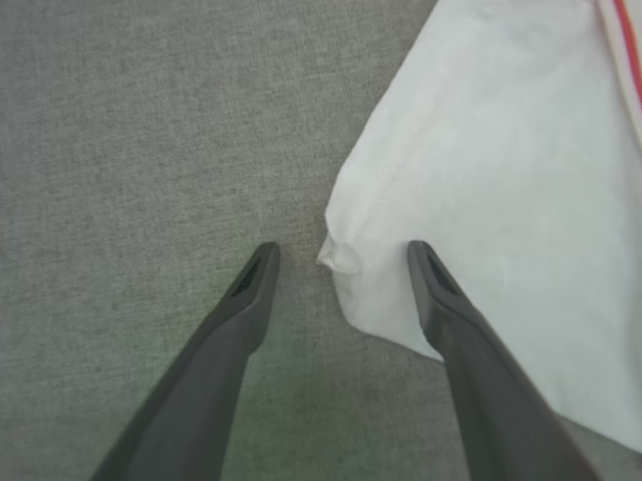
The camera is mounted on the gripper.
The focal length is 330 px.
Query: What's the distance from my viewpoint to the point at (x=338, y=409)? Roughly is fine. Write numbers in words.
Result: ninety-seven millimetres
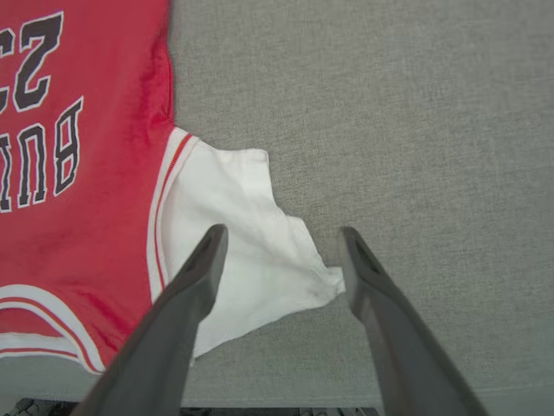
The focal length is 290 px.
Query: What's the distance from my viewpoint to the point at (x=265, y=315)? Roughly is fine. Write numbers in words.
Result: one hundred seventy-seven millimetres
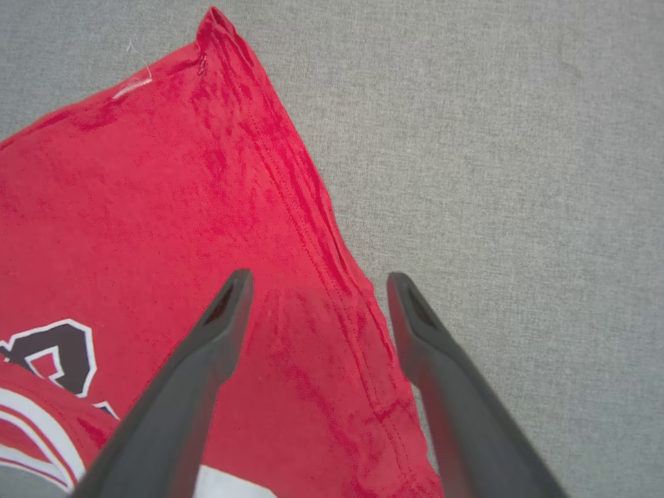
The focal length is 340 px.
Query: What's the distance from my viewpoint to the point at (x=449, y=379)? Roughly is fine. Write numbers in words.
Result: seventy-two millimetres
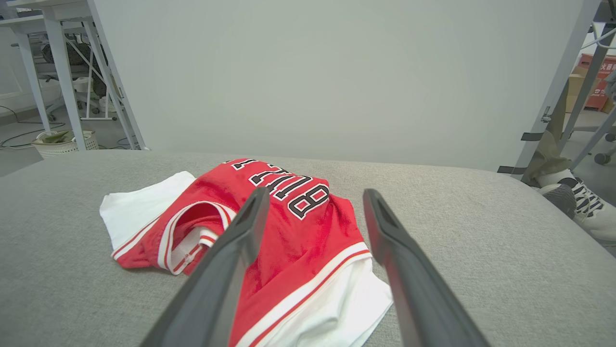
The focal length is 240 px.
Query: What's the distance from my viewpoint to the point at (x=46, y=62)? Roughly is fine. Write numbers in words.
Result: one thousand six hundred ten millimetres
